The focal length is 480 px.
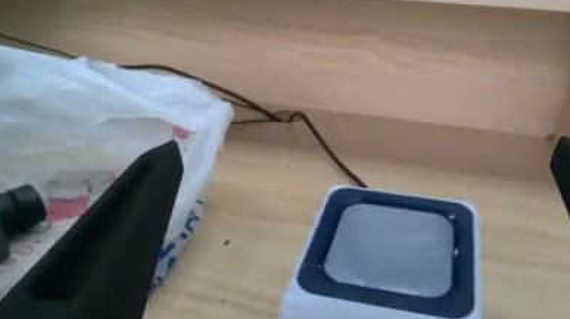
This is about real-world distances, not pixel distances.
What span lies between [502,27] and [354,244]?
35.6 centimetres

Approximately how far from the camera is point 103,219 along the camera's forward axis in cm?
9.6

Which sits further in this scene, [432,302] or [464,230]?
[464,230]

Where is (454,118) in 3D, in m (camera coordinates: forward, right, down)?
(0.552, 0.201, -0.049)

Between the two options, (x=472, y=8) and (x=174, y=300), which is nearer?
(x=174, y=300)

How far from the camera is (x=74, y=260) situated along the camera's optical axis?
3.48 inches

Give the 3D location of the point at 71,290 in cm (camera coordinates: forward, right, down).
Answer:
(8.6, -3.6, 2.3)

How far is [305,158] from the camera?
492 mm

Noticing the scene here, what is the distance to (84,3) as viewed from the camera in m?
0.65

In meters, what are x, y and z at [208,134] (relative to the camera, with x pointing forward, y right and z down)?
(0.345, -0.052, -0.017)

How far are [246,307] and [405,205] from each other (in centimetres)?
11.8

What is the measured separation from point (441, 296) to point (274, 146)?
12.66 inches

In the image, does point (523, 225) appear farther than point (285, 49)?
No

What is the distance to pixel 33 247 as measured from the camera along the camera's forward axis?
356 mm

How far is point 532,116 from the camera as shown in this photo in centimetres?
51.7

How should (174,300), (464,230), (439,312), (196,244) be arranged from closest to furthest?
(439,312), (464,230), (174,300), (196,244)

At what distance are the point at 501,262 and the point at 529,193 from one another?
0.12 m

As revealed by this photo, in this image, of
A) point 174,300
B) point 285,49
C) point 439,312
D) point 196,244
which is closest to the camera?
point 439,312

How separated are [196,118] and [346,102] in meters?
0.28

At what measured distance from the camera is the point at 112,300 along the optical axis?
86 millimetres

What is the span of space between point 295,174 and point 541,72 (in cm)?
28.9

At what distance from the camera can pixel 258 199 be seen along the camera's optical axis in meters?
0.42

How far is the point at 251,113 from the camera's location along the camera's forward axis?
60.3cm
